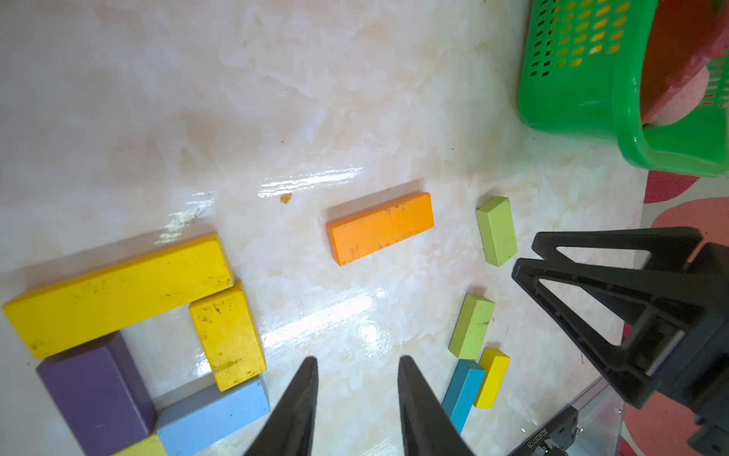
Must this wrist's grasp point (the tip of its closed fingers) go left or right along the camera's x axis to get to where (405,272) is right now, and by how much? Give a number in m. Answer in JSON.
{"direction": "right", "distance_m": 0.040}

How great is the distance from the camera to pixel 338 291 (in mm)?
200

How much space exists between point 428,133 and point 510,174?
0.368ft

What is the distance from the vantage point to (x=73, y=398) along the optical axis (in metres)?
0.131

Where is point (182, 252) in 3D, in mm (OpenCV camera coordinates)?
(-97, 15, 139)

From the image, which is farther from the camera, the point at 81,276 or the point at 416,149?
the point at 416,149

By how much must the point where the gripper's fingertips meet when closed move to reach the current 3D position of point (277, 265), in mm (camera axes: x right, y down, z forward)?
(-58, -23, 82)

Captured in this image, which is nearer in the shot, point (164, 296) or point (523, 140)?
point (164, 296)

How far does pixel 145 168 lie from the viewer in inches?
5.42

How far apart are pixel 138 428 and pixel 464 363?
0.898 ft

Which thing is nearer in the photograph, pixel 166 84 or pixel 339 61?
pixel 166 84

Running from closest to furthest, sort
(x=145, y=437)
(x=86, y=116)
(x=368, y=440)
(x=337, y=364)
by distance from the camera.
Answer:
(x=86, y=116)
(x=145, y=437)
(x=337, y=364)
(x=368, y=440)

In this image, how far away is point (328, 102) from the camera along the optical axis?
0.172 metres

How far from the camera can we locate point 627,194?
37.3 centimetres

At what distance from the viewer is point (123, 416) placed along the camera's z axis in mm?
141

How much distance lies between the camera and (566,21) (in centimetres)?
19.2

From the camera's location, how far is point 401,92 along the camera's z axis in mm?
193

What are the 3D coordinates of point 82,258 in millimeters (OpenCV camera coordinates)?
(-146, 17, 133)

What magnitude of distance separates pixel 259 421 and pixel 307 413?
0.158 meters

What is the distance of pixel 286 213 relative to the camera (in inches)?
6.82

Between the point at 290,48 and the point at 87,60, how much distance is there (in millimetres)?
98

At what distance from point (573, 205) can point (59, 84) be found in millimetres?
456

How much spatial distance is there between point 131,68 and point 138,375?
160 millimetres

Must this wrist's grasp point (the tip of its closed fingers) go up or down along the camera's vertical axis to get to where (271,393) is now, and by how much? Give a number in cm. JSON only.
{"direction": "down", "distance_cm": 6.9}

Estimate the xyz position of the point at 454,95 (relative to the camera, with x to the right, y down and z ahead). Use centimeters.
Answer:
(7.9, -10.0, 21.3)

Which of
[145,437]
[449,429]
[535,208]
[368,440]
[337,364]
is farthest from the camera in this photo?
[535,208]

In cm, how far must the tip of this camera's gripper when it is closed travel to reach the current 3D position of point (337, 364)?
13.3
